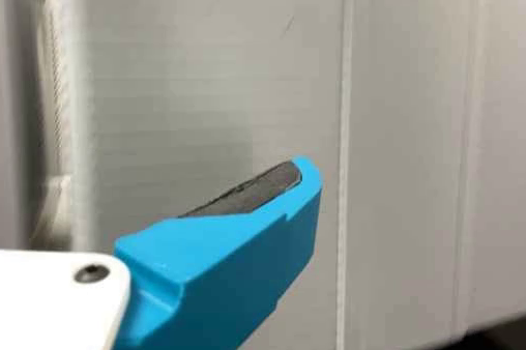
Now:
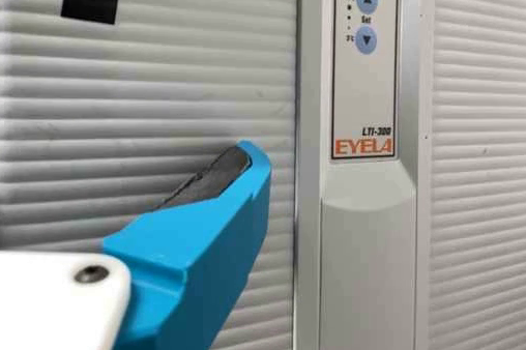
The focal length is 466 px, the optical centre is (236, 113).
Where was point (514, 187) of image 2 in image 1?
out of view
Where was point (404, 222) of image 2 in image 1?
[458, 11]
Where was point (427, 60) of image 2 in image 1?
out of view
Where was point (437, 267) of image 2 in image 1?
[490, 63]
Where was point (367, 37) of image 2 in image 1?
out of view
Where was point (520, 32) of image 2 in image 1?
out of view
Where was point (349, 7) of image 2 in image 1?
out of view
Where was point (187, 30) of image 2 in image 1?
out of view
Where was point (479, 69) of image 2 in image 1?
out of view
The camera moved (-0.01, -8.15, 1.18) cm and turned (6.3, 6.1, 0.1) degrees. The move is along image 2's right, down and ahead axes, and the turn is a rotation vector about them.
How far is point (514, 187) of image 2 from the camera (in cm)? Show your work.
Match in image 1: out of view, so can't triangulate
Depth: about 27.3 cm
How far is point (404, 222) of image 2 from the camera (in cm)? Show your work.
Match in image 1: (458, 11)
Lens distortion: small
Without the rotation = (458, 11) rotated by (-6.3, -6.1, -0.1) degrees = (397, 67)
Shift in y = 67 - 222 = -155 px
Pixels from centre = 67 - 113 = -46 px
Depth = (focal length * move down - pixels from centre * move ahead) / shift = (466 * (-8.15) - (-46) * 1.18) / (-155) = (-3797.9 - (-54.28)) / (-155) = -3743.62 / (-155) = 24.2 cm
